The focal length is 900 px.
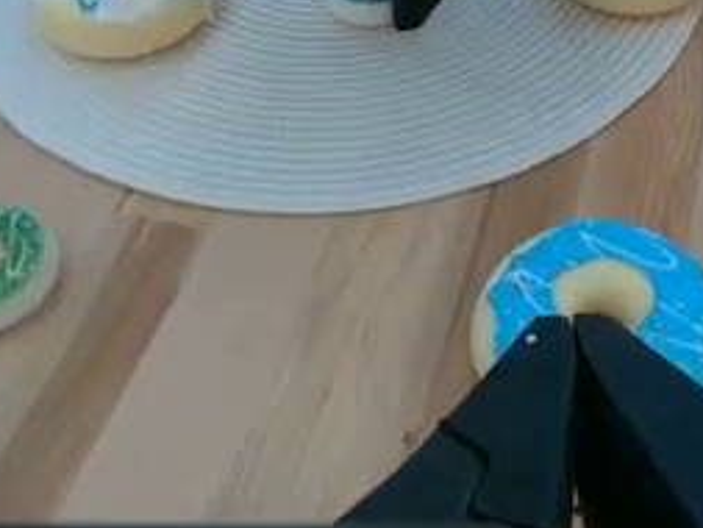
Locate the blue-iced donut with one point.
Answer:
(604, 295)

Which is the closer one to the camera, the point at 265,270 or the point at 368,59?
the point at 265,270

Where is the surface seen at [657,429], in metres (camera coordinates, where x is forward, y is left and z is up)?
(0.072, -0.025, -0.014)

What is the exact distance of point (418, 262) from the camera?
0.33 metres

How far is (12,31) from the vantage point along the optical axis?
0.42 meters

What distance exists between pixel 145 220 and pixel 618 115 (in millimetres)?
191

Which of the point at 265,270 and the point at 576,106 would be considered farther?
the point at 576,106

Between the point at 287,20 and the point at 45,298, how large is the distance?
0.16m

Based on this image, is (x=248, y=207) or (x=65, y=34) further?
(x=65, y=34)

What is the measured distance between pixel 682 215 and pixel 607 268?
6.2 cm

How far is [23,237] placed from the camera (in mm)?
335

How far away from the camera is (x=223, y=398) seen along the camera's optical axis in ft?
1.00

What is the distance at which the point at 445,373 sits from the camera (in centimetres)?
30.1

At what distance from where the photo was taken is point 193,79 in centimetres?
39.5

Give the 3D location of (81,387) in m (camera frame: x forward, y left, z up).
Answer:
(0.315, 0.086, -0.040)

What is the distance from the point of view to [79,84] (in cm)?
40.0

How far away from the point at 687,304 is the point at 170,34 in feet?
0.82

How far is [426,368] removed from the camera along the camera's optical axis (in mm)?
303
